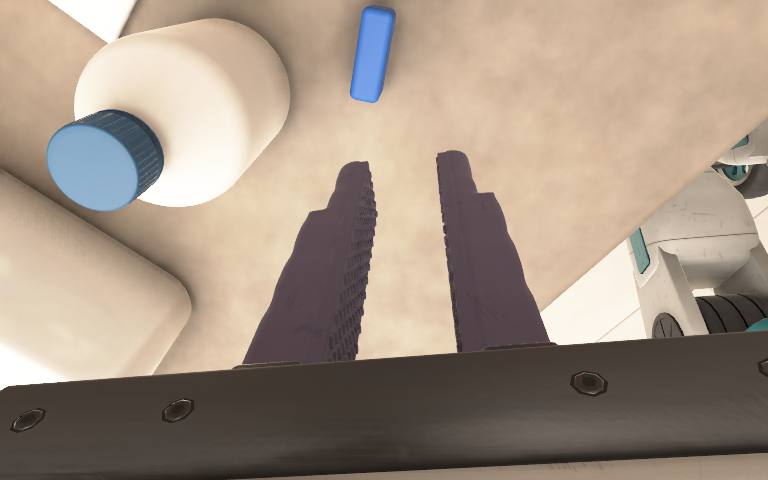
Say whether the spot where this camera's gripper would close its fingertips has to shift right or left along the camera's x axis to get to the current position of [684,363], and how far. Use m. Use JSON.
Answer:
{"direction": "right", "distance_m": 0.032}

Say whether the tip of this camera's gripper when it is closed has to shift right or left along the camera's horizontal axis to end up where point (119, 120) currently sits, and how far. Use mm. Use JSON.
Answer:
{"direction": "left", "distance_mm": 112}

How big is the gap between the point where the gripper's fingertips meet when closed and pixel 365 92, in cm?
12.0

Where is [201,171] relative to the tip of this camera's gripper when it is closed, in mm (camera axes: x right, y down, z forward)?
(-95, -10, 37)

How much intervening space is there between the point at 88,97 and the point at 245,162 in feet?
0.241

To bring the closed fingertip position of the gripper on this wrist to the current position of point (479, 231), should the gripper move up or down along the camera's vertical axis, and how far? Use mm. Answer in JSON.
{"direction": "down", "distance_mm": 20}

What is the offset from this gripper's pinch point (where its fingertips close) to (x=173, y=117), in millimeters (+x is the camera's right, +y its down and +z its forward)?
(-101, -31, 19)

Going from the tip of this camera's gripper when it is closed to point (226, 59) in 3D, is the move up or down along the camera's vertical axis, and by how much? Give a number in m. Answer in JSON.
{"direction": "up", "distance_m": 0.066}

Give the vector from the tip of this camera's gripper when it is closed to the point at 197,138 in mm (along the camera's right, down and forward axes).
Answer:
(-93, -24, 27)

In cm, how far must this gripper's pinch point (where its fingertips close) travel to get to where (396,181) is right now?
16.0

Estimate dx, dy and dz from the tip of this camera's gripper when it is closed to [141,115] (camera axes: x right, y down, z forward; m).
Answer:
(-0.111, -0.031, 0.012)

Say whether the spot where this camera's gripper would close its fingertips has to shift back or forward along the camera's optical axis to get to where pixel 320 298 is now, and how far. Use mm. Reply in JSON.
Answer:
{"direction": "back", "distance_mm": 89}

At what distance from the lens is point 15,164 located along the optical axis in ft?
1.235

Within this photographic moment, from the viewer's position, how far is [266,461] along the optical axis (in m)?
0.066

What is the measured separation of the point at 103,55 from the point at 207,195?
0.251 feet

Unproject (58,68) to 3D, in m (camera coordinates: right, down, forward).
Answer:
(-0.216, -0.114, 0.343)

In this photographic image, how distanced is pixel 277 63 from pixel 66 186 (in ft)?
0.512

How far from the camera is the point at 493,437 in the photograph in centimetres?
6.4

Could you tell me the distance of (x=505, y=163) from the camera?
1.167 ft

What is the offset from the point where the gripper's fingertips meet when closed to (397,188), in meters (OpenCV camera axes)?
(0.001, -0.015, 0.161)
